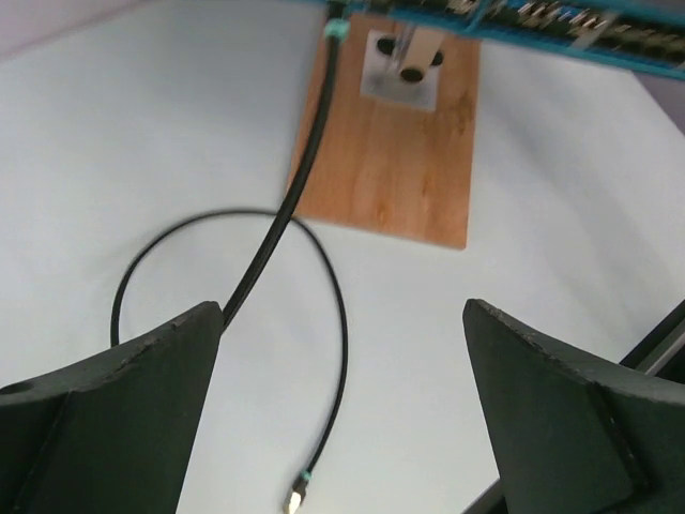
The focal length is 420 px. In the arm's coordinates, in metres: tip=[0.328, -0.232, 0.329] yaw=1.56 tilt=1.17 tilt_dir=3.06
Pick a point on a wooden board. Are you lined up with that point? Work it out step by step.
Wooden board: pixel (391, 174)
Going straight down, the gripper lands at: (298, 357)
Error right in the picture ≈ 0.104 m
Error up in the picture ≈ 0.215 m
Picture right, in the arm's axes = (cos(yaw), sin(yaw)) = (cos(1.56), sin(1.56)) = (0.011, 1.000)
Picture up, in the arm's axes = (-sin(yaw), cos(yaw)) = (-1.000, 0.011)
Move = error right * picture right + error up * picture up = 0.104 * (0.011, 1.000) + 0.215 * (-1.000, 0.011) = (-0.214, 0.106) m
Goal = tip + move = (0.328, -0.232) + (-0.214, 0.106) = (0.114, -0.126) m
Distance to move = sqrt((-0.214)^2 + 0.106^2) = 0.239 m
Lined up (within 0.02 m)? 0.239 >= 0.02, so no
